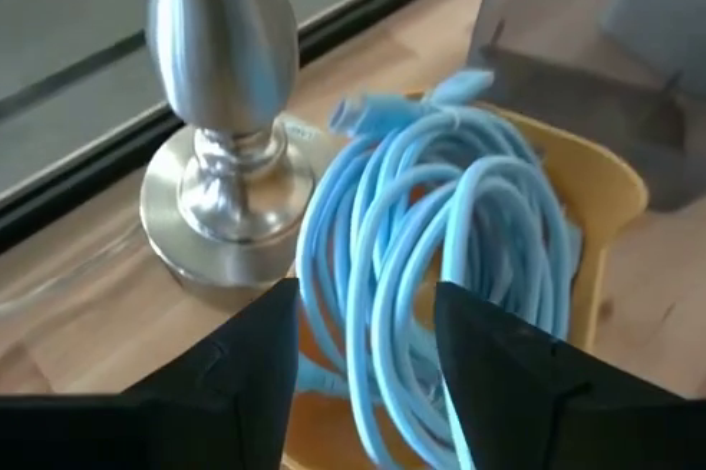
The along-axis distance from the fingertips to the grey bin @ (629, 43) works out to 334 mm.
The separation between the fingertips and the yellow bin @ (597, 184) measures 200 mm.
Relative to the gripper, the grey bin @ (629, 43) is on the right.
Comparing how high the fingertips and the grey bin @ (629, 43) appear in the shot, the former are lower.
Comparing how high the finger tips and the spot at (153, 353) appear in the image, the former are higher.
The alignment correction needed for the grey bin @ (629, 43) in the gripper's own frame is 254 mm to the right and 63 mm up.
